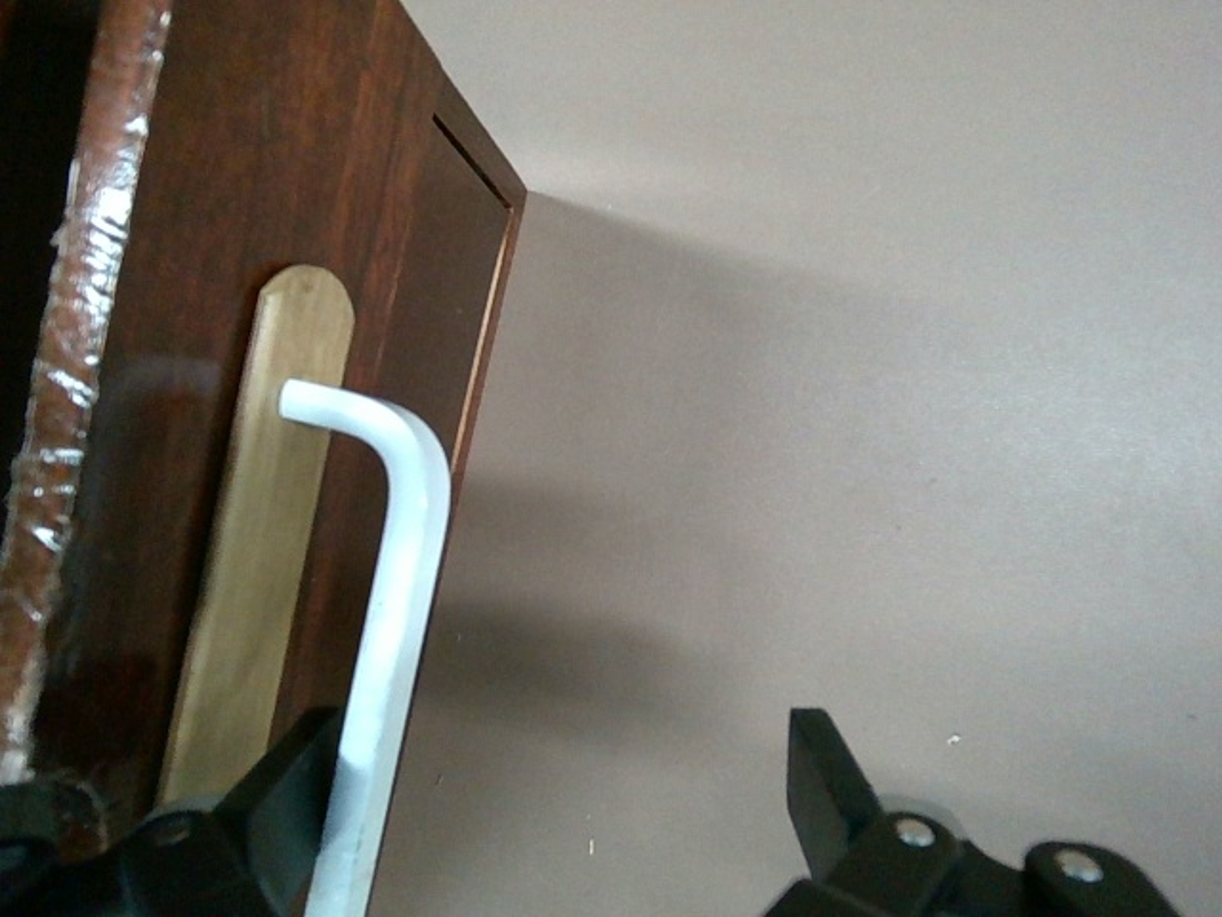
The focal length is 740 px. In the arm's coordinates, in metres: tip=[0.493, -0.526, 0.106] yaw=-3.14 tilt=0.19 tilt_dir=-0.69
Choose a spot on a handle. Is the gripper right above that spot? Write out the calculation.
Handle: at (401, 438)
Spot straight below the gripper: (634, 642)
Gap right in the image: about -0.021 m
Gap up in the image: about 0.066 m
Image right, in the arm's axes = (cos(yaw), sin(yaw)) = (cos(-3.14), sin(-3.14)) = (-1.000, -0.002)
Image up, in the arm's axes = (-sin(yaw), cos(yaw)) = (0.002, -1.000)
Move = gap right * image right + gap up * image up = -0.021 * (-1.000, -0.002) + 0.066 * (0.002, -1.000) = (0.021, -0.066) m
Target = tip + move = (0.493, -0.526) + (0.021, -0.066) = (0.514, -0.592) m
Length of the move = sqrt(0.021^2 + (-0.066)^2) = 0.069 m
Lined up (within 0.02 m)? 0.069 >= 0.02, so no
